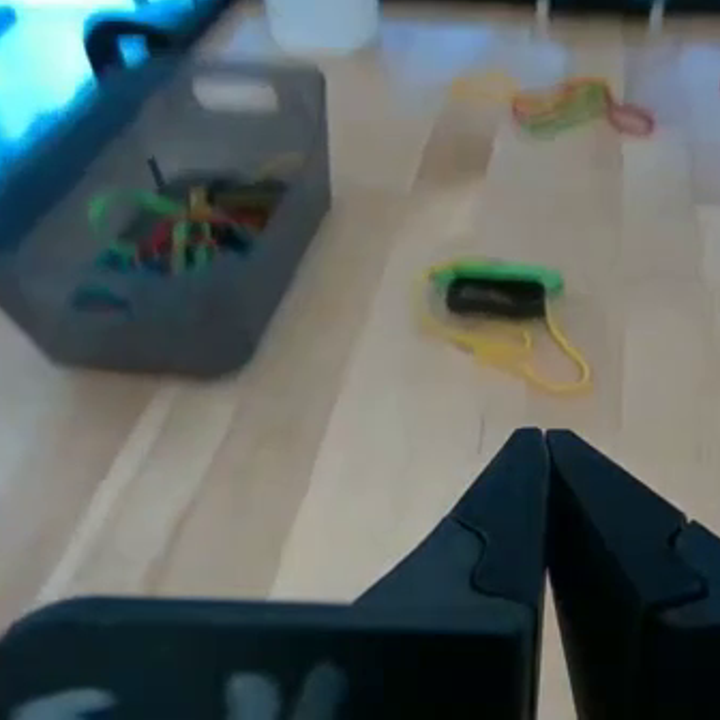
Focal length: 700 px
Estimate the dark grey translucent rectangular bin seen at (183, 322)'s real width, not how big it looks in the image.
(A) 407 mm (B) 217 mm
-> B
